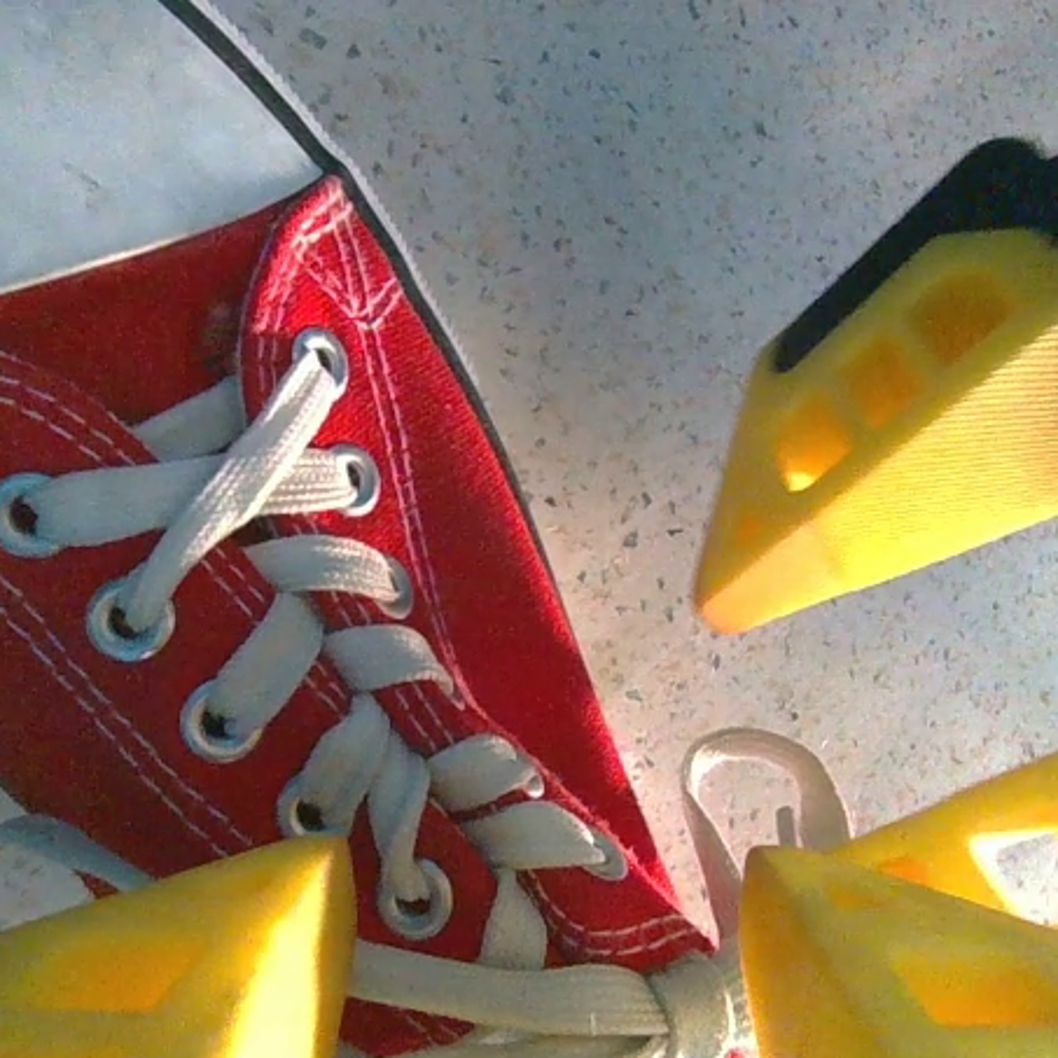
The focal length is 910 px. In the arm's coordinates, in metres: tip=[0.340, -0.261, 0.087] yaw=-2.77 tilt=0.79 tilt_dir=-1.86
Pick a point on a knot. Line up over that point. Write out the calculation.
Knot: at (704, 1003)
Where the gripper would land: (470, 862)
Error right in the image ≈ 0.025 m
Error up in the image ≈ -0.017 m
Image right, in the arm's axes = (cos(yaw), sin(yaw)) = (cos(-2.77), sin(-2.77)) = (-0.932, -0.363)
Image up, in the arm's axes = (-sin(yaw), cos(yaw)) = (0.363, -0.932)
Move = error right × image right + error up × image up = 0.025 × (-0.932, -0.363) + (-0.017) × (0.363, -0.932) = (-0.029, 0.007) m
New position = tip + move = (0.340, -0.261) + (-0.029, 0.007) = (0.311, -0.254) m
Distance to move = √((-0.029)² + 0.007²) = 0.030 m
Lined up already (within 0.02 m)? 0.030 ≥ 0.02, so no
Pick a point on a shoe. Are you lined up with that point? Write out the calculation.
Shoe: at (173, 514)
Where the gripper would land: (470, 862)
Error right in the image ≈ -0.034 m
Error up in the image ≈ 0.040 m
Image right, in the arm's axes = (cos(yaw), sin(yaw)) = (cos(-2.77), sin(-2.77)) = (-0.932, -0.363)
Image up, in the arm's axes = (-sin(yaw), cos(yaw)) = (0.363, -0.932)
Move = error right × image right + error up × image up = -0.034 × (-0.932, -0.363) + 0.040 × (0.363, -0.932) = (0.046, -0.025) m
New position = tip + move = (0.340, -0.261) + (0.046, -0.025) = (0.386, -0.286) m
Distance to move = √(0.046² + (-0.025)²) = 0.052 m
Lined up (within 0.02 m)? 0.052 ≥ 0.02, so no
